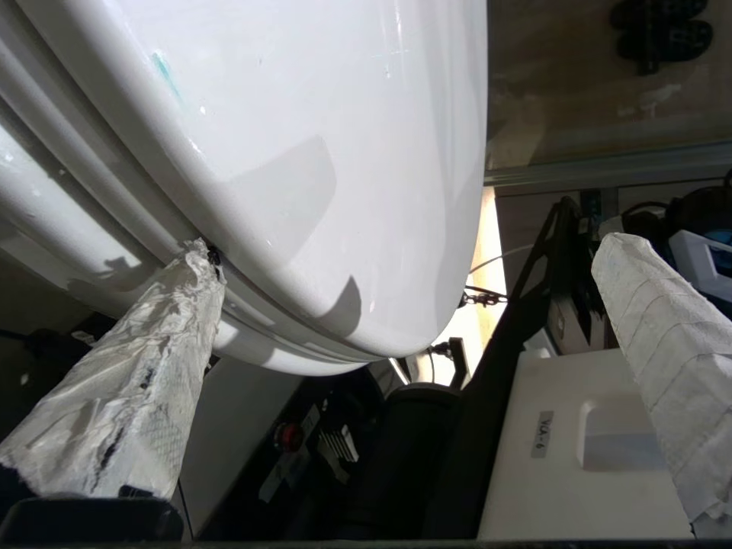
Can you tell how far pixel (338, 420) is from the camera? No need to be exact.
63 centimeters
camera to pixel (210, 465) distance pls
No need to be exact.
38 centimeters
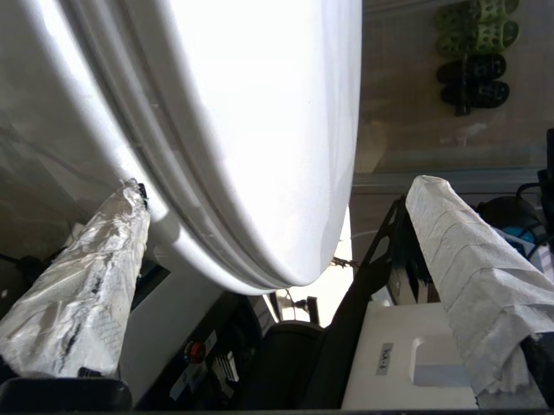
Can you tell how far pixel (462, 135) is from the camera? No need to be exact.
163 centimeters
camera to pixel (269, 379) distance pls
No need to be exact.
42 centimeters
